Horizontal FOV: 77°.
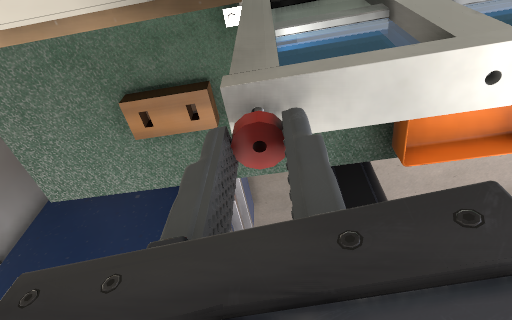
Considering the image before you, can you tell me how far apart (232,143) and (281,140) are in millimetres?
23

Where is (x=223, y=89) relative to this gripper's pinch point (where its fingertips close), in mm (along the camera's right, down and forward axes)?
(-18, -25, 10)

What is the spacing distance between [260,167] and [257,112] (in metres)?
0.027

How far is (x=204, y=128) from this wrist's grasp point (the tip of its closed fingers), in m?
0.314

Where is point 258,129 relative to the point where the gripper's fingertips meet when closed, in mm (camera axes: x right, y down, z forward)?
(0, -2, -12)

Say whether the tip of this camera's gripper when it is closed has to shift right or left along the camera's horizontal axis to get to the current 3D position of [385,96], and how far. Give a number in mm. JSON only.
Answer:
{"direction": "right", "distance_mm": 66}

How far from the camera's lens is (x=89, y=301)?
0.066m

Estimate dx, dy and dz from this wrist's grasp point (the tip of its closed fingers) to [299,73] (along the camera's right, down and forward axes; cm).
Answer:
(2.0, -3.2, 0.7)

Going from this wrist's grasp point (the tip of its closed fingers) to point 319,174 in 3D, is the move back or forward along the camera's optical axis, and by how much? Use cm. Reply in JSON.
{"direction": "back", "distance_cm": 5.6}

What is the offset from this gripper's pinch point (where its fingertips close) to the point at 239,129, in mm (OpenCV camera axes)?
(-9, -2, -12)

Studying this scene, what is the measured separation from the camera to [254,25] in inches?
9.89

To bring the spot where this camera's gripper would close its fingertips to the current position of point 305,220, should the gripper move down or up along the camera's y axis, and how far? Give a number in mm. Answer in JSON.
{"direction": "down", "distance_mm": 24}

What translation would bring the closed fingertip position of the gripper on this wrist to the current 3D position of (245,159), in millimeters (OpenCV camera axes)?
(-7, 11, -2)

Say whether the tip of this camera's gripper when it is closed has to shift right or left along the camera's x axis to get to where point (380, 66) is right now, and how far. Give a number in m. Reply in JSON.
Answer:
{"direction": "right", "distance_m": 0.060}

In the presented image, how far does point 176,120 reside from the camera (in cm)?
45.1

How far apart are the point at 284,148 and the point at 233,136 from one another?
0.024 metres

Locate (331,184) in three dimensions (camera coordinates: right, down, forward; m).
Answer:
(0.022, 0.007, 0.094)

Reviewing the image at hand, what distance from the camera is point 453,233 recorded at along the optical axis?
0.180 ft

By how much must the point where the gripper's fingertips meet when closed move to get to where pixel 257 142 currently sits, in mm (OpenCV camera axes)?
(-1, 3, 2)

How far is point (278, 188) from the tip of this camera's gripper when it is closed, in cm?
149.2
